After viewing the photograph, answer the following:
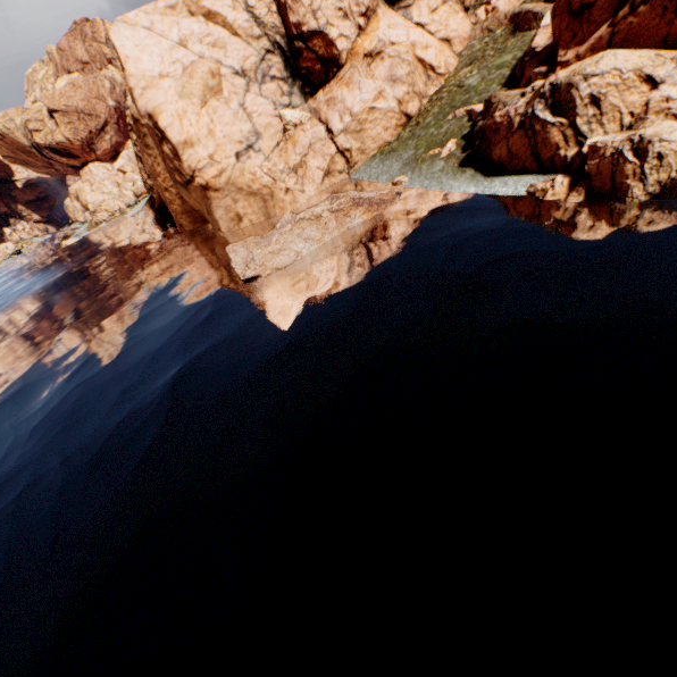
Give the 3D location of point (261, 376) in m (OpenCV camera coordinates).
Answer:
(-3.28, 1.62, 15.58)

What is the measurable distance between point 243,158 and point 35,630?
129 feet

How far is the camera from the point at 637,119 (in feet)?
54.9

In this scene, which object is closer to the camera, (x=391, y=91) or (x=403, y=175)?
(x=403, y=175)

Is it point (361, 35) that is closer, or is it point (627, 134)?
point (627, 134)

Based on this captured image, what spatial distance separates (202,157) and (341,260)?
75.6 feet

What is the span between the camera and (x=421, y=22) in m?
38.7

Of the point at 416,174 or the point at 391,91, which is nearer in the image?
the point at 416,174

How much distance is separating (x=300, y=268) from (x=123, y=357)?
12144mm

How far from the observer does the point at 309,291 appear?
2000 centimetres

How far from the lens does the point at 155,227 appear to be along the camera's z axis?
4879cm

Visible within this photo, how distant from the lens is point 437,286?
52.3ft

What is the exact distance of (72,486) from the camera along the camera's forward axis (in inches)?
570

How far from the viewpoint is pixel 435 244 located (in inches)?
745

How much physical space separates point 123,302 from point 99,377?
11.7m

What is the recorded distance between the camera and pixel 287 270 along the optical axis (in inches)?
917

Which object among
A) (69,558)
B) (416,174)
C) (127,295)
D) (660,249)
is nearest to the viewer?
(69,558)

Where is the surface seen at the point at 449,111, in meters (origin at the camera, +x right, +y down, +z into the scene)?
(9.28, -19.00, 30.29)

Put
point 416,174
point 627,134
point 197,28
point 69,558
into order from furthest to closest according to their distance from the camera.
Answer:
point 197,28
point 416,174
point 627,134
point 69,558

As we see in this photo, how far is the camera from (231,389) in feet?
51.5

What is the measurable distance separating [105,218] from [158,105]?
56745 millimetres

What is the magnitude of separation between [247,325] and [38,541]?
1179cm

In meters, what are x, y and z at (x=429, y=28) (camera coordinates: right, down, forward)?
(9.76, -33.05, 38.53)
